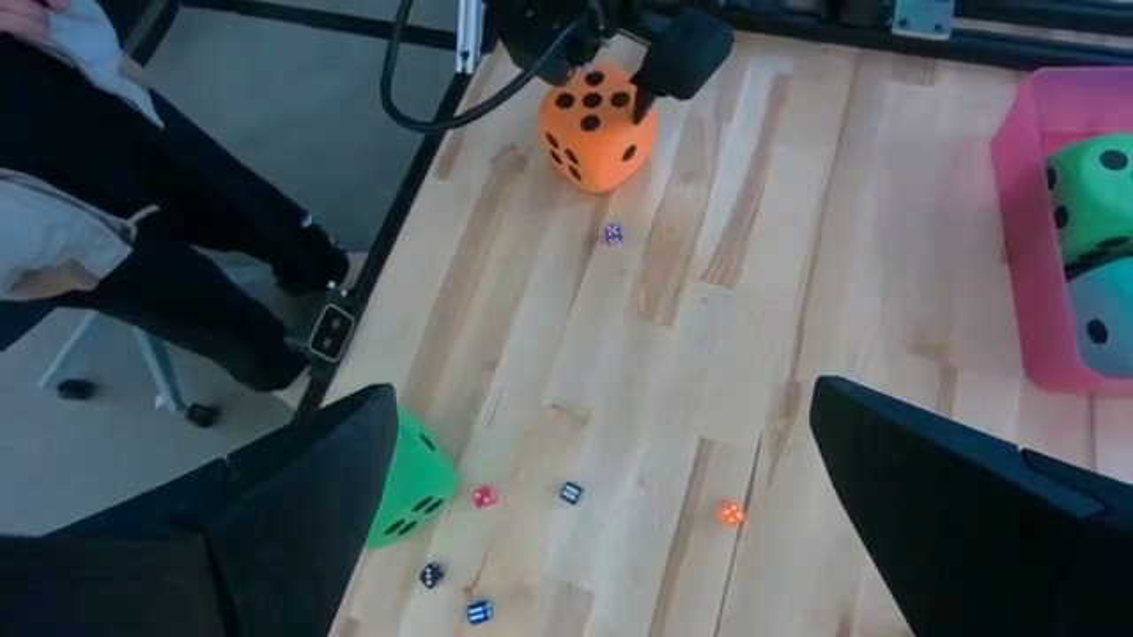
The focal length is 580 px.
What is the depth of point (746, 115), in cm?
55.1
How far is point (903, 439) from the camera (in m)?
0.08
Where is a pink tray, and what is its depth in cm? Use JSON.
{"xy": [1071, 107], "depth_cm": 48.0}
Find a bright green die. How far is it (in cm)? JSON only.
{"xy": [1091, 165], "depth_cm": 40.5}
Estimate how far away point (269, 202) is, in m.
1.11
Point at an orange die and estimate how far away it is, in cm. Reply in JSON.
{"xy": [599, 147], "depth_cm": 47.0}
